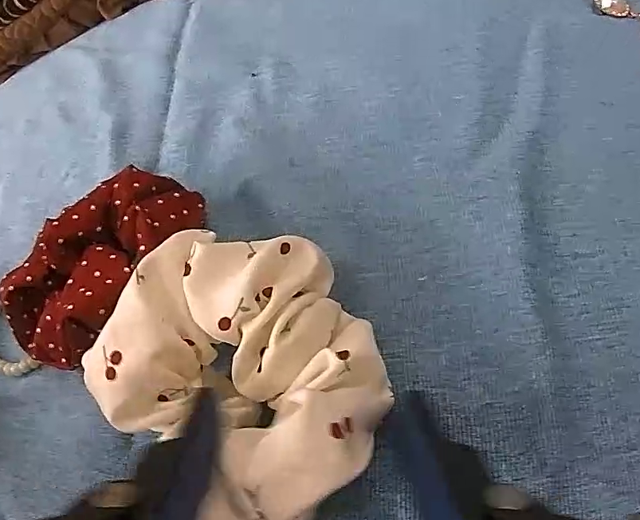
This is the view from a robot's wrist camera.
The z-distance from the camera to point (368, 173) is 7.0 in.
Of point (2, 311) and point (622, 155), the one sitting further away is point (2, 311).
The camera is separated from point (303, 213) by 7.0 in.
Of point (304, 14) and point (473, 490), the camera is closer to point (473, 490).
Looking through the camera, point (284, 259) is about 5.0 in away.
